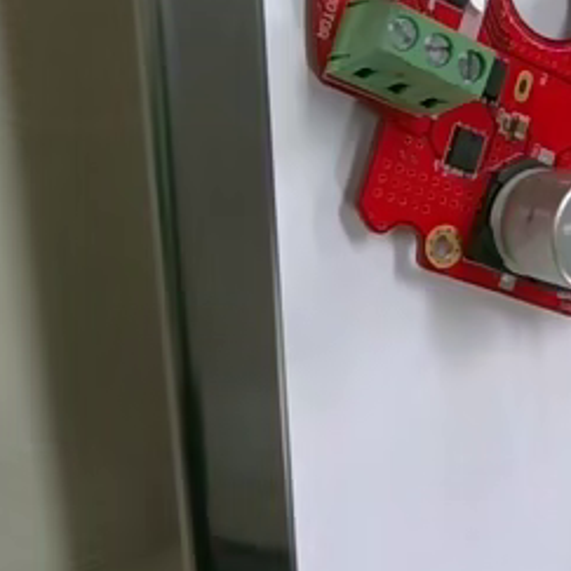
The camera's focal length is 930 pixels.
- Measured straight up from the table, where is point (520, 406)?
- It's 0mm up.
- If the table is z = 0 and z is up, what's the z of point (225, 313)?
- It's 15mm up.
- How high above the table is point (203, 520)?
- It's 15mm up.
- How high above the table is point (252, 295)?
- Its height is 15mm.
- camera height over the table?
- It's 108mm up.
